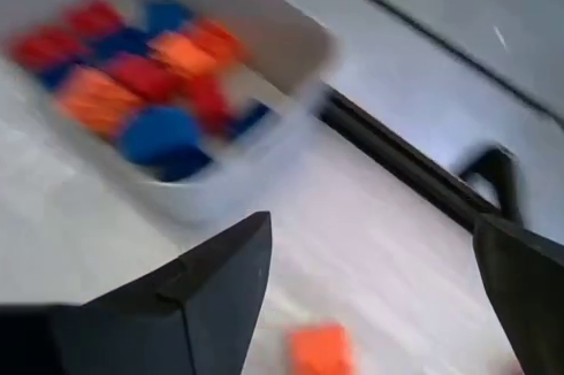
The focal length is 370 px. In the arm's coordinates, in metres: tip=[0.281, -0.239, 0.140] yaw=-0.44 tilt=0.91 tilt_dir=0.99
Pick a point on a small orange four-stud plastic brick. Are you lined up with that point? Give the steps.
Small orange four-stud plastic brick: pixel (319, 342)
Where the gripper would land if it went straight down: (313, 313)
Error right in the picture: about 0.002 m
Error up in the picture: about -0.018 m
Picture right, in the arm's axes = (cos(yaw), sin(yaw)) = (cos(-0.44), sin(-0.44)) = (0.905, -0.426)
Picture up, in the arm's axes = (-sin(yaw), cos(yaw)) = (0.426, 0.905)
Move = error right * picture right + error up * picture up = 0.002 * (0.905, -0.426) + (-0.018) * (0.426, 0.905) = (-0.006, -0.017) m
Goal = tip + move = (0.281, -0.239) + (-0.006, -0.017) = (0.275, -0.256) m
Distance to move = sqrt((-0.006)^2 + (-0.017)^2) = 0.018 m
Lined up (within 0.02 m)? 0.018 < 0.02, so yes
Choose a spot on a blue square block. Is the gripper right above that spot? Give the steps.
Blue square block: pixel (168, 14)
Where the gripper would land if it went straight down: (313, 313)
Error right in the picture: about -0.123 m
Error up in the picture: about 0.202 m
Picture right, in the arm's axes = (cos(yaw), sin(yaw)) = (cos(-0.44), sin(-0.44)) = (0.905, -0.426)
Picture up, in the arm's axes = (-sin(yaw), cos(yaw)) = (0.426, 0.905)
Move = error right * picture right + error up * picture up = -0.123 * (0.905, -0.426) + 0.202 * (0.426, 0.905) = (-0.025, 0.235) m
Goal = tip + move = (0.281, -0.239) + (-0.025, 0.235) = (0.256, -0.004) m
Distance to move = sqrt((-0.025)^2 + 0.235^2) = 0.236 m
Lined up (within 0.02 m)? 0.236 >= 0.02, so no
